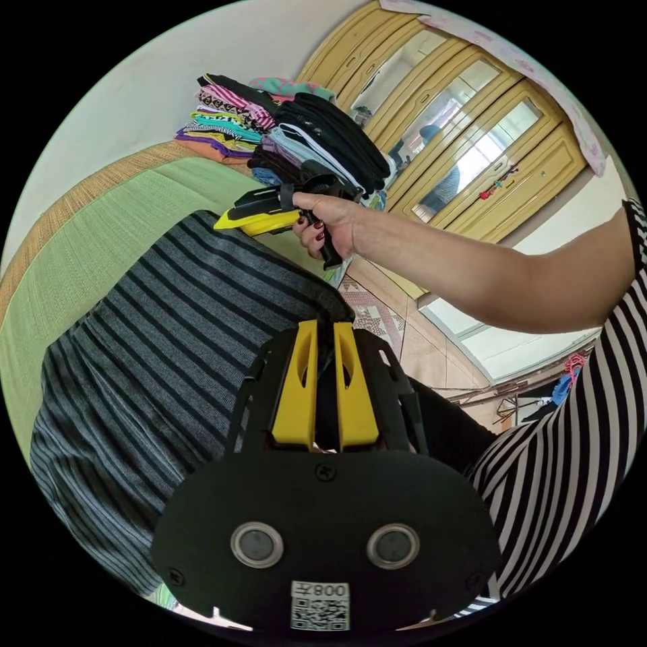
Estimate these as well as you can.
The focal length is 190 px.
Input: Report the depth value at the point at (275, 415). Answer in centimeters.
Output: 7.0 cm.
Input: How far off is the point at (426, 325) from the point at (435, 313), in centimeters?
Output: 17.7 cm.
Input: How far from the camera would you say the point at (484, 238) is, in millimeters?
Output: 1088 mm.
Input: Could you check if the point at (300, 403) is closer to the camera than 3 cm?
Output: Nope.
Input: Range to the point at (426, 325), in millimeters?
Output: 1884 mm.
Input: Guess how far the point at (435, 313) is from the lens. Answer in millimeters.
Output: 1904 mm.
